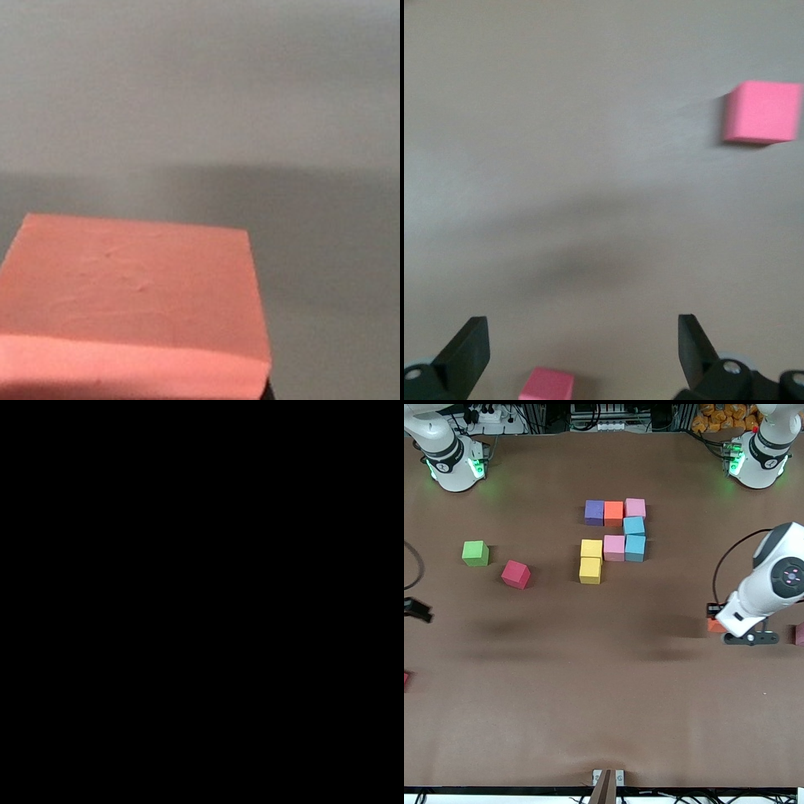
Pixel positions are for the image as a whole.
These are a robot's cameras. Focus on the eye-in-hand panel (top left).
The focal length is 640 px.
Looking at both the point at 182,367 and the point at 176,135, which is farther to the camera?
the point at 176,135

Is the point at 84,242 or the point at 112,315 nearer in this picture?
the point at 112,315

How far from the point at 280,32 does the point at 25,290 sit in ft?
0.566

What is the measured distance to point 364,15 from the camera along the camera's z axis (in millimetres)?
268

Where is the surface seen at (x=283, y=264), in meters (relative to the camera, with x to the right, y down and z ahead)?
(0.038, 0.029, 0.300)

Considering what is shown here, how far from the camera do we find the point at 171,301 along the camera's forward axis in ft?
0.469

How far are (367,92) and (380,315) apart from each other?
4.21 inches

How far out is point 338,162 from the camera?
287mm

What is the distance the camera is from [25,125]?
0.271 meters

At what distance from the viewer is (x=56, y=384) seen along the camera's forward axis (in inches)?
5.08

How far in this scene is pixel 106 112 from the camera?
0.893 ft

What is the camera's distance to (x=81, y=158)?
278mm

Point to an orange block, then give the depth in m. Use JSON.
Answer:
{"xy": [119, 348], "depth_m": 0.127}

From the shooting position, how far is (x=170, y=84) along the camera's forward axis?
271mm

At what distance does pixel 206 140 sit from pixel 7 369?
0.168m

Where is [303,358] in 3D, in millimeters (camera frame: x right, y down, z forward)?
(50, 76, 315)

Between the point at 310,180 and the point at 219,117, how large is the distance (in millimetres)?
50

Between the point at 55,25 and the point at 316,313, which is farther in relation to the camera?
the point at 316,313
